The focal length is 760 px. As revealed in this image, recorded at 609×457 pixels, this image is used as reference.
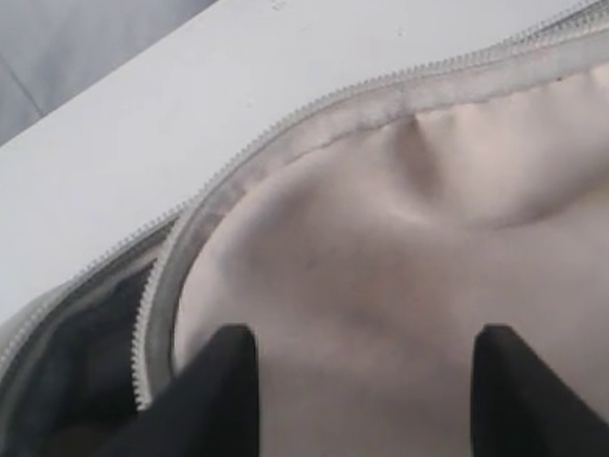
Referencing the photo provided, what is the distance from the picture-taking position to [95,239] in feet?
1.44

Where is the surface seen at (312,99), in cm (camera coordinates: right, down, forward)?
(0.5, -7.7, 45.4)

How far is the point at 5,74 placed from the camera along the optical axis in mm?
554

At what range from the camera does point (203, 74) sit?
49.8cm

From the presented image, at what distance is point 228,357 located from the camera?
4.13 inches

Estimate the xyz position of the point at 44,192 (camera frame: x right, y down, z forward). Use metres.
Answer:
(-0.155, -0.022, 0.472)

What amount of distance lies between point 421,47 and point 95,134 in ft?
0.69

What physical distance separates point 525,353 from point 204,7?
543 millimetres

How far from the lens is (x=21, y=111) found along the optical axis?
1.898 ft

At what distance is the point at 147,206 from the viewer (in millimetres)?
442

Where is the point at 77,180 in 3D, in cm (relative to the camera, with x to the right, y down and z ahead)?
(-13.6, -3.0, 47.2)

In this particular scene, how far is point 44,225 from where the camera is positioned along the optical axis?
0.46 m

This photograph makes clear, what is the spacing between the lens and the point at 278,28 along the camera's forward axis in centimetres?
50.4

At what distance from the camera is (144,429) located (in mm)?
89
